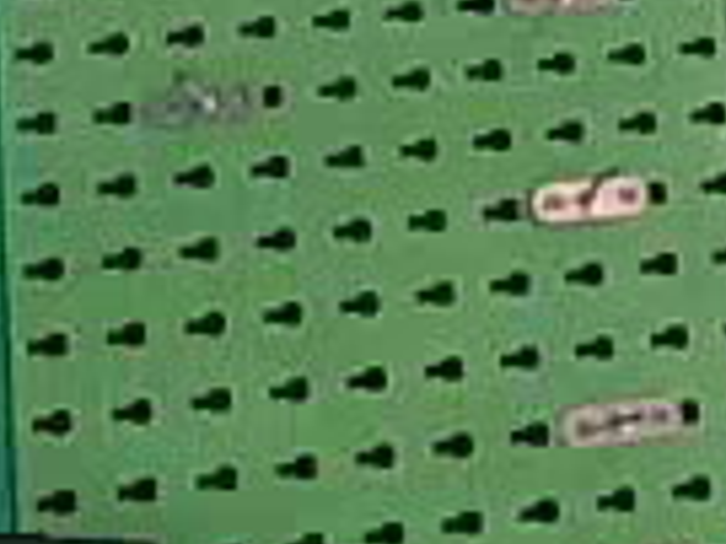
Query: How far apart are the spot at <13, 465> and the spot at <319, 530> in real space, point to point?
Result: Around 195 millimetres.
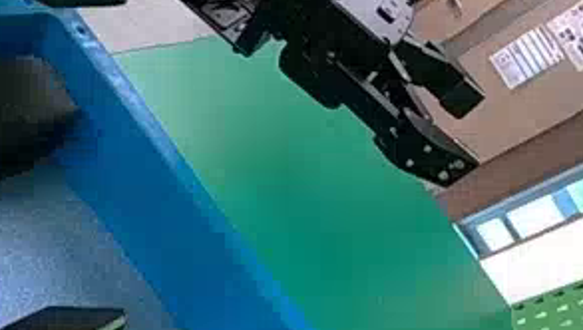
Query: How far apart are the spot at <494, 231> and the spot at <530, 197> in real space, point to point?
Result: Around 395 millimetres.
